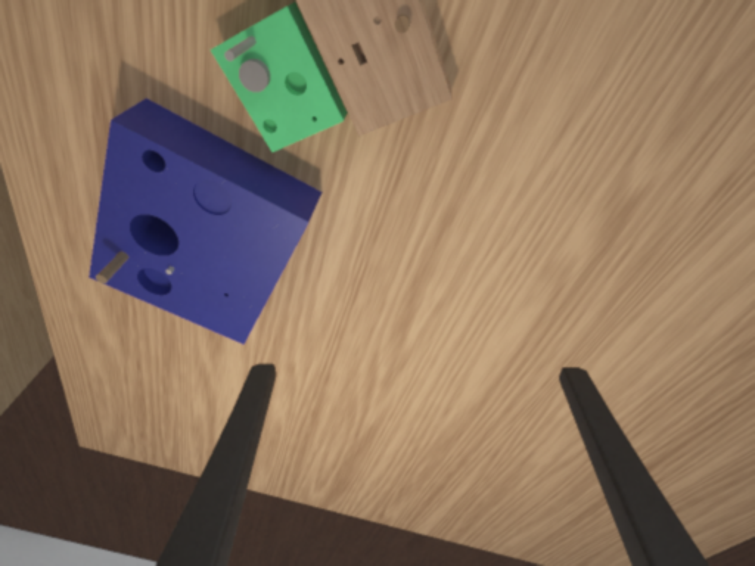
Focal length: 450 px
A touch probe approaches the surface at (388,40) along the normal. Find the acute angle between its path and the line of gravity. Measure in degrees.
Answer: approx. 0°
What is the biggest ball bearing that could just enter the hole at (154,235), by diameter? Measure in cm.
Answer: approx. 4.9cm
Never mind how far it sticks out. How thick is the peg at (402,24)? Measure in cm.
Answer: approx. 1.1cm
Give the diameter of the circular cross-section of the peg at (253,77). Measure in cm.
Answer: approx. 2.3cm
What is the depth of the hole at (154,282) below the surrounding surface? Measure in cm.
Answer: approx. 1.4cm
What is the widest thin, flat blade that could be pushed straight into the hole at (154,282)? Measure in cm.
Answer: approx. 3.7cm
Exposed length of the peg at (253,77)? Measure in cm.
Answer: approx. 0.8cm
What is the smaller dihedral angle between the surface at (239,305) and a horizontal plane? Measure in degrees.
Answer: approx. 0°
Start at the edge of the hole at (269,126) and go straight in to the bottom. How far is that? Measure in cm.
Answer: approx. 0.7cm
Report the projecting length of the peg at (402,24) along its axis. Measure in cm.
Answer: approx. 0.9cm
